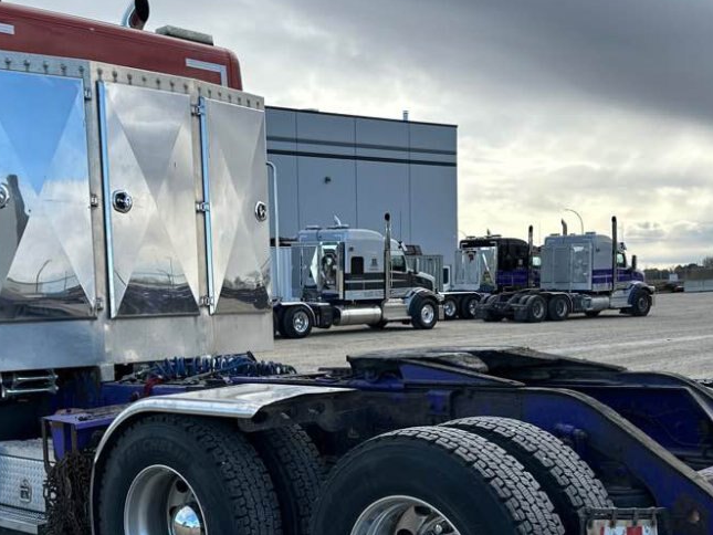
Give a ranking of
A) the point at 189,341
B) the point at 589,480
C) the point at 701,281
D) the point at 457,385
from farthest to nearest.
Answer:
the point at 701,281, the point at 189,341, the point at 457,385, the point at 589,480

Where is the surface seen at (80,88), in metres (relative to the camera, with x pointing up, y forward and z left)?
(0.99, 5.92, 1.54)

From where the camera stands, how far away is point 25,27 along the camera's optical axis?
5.94m

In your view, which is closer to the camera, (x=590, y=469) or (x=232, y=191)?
(x=590, y=469)

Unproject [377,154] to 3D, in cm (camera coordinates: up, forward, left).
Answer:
(604, 5791, -109)

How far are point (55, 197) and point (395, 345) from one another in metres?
19.7

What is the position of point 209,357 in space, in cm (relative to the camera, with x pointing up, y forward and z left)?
(-57, 658, 92)

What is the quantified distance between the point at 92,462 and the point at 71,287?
1.17 m

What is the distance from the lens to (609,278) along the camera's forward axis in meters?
40.9

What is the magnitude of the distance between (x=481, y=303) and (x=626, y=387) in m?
35.4

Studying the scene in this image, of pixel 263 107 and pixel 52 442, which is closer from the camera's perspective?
pixel 52 442

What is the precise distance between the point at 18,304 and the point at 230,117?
71.6 inches

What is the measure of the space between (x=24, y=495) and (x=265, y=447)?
1837 mm

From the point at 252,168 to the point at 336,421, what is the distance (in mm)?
2621

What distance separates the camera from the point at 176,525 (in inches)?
185

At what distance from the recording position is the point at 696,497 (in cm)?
380

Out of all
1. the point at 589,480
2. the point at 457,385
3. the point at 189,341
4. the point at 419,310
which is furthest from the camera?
the point at 419,310

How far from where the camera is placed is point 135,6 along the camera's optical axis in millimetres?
7074

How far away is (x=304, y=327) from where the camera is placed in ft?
97.5

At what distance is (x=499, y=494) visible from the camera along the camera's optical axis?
3.41 m

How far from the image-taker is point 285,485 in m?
4.36

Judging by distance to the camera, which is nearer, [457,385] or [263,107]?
[457,385]

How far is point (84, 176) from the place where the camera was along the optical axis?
5902 mm
